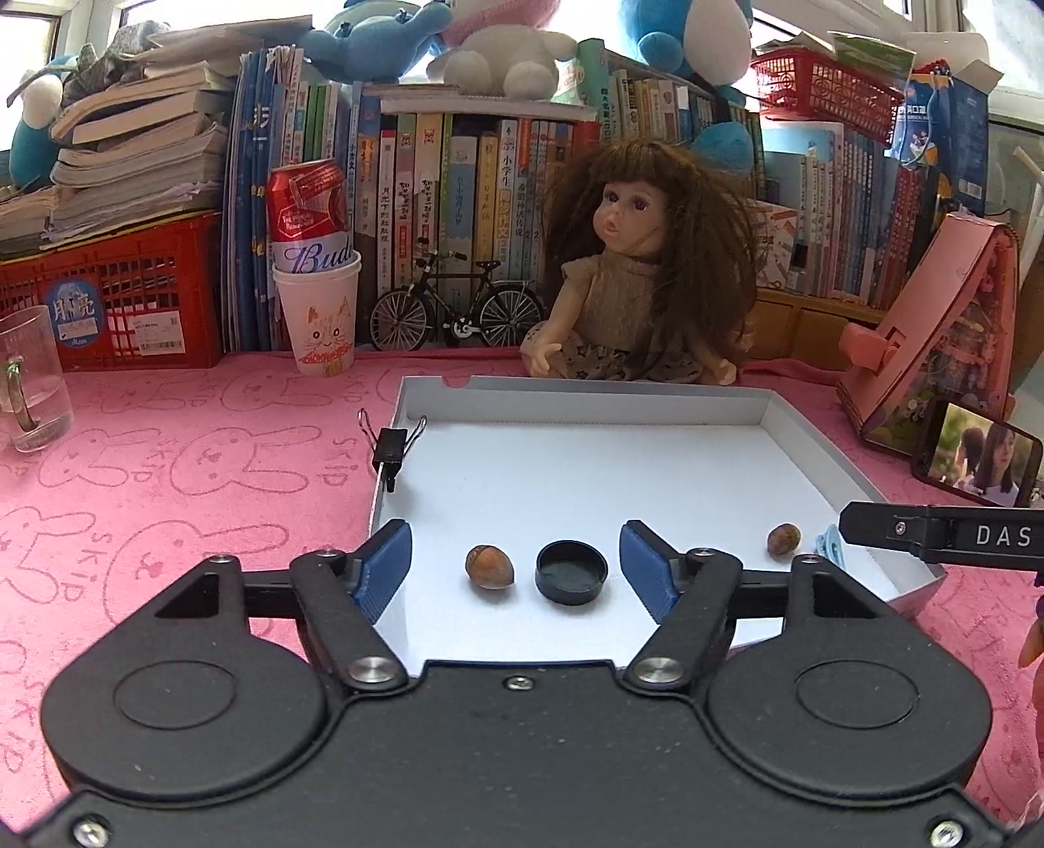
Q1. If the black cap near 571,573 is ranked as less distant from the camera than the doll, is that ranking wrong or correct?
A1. Correct.

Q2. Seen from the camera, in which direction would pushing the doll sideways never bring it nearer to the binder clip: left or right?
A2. Right.

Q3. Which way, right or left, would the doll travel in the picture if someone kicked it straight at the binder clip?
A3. Left.

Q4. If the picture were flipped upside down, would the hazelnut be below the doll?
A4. No.

